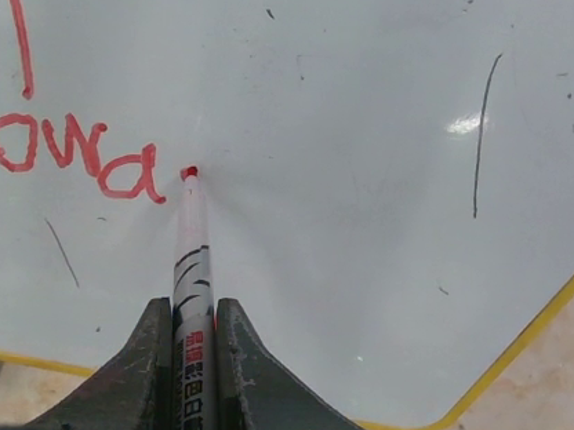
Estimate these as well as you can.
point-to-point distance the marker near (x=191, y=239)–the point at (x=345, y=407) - 143 millimeters
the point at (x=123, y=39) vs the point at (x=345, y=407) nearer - the point at (x=123, y=39)
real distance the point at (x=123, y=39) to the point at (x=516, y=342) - 184 millimeters
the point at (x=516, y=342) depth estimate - 242 millimeters
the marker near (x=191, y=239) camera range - 157 millimeters
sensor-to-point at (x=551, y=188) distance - 195 millimeters
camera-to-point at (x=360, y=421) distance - 273 millimeters
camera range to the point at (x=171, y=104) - 171 millimeters
